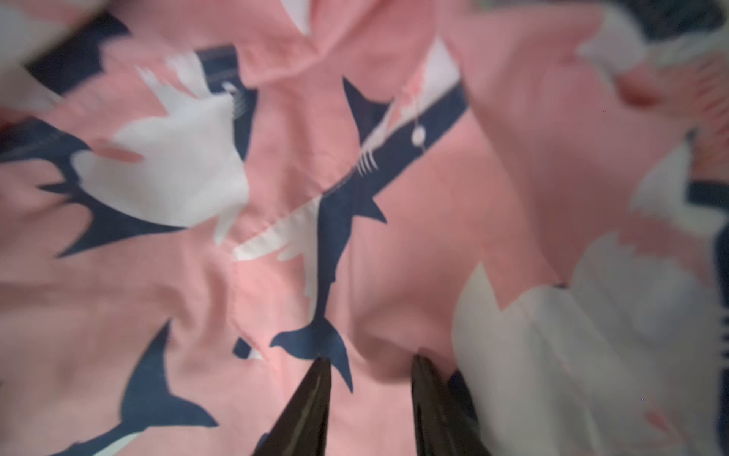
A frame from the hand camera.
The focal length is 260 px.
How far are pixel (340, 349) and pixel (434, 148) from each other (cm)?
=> Just about 8.7 cm.
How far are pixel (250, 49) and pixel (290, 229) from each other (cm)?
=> Just about 6.5 cm.
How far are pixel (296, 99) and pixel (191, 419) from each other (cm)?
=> Just about 14.5 cm.
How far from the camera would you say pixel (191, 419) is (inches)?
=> About 4.8 in.
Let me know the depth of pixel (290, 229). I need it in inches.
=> Roughly 4.4 in.
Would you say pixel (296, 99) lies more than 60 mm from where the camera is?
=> Yes.
